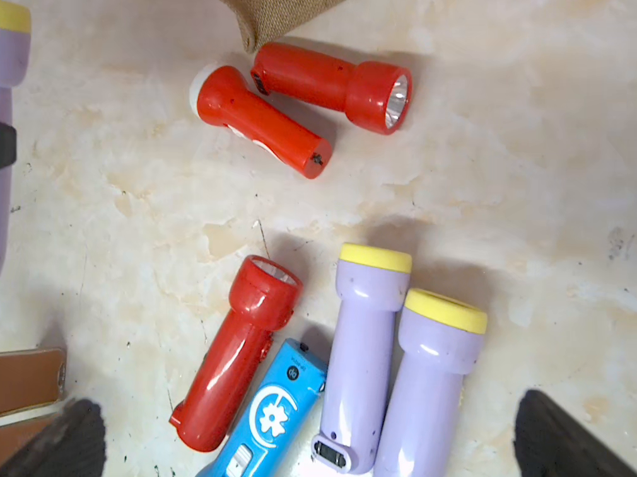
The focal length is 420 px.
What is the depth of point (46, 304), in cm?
39.7
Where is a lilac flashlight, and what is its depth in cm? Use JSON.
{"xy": [372, 271], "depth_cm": 25.2}
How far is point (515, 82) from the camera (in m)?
0.293
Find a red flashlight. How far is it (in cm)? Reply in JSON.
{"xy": [267, 290], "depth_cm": 27.3}
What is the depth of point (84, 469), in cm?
8.6
